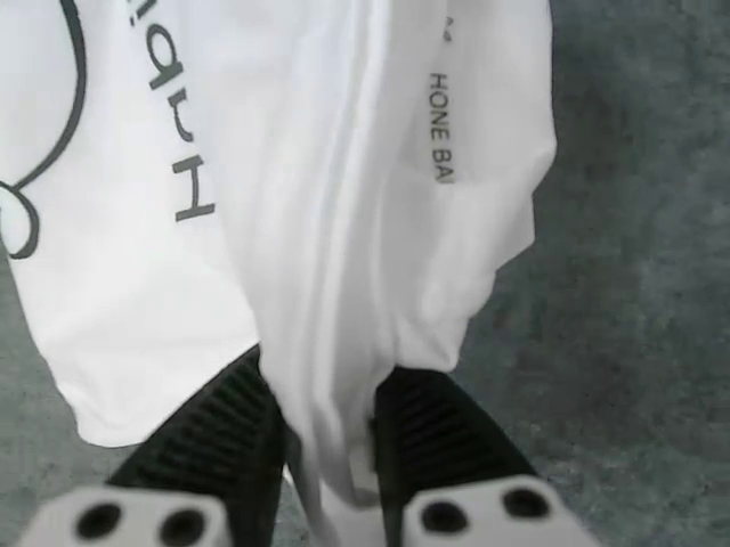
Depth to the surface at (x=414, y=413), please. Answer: roughly 9.9 cm
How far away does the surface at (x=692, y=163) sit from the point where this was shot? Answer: roughly 17.6 cm
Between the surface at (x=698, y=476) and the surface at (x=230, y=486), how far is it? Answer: roughly 20.8 cm
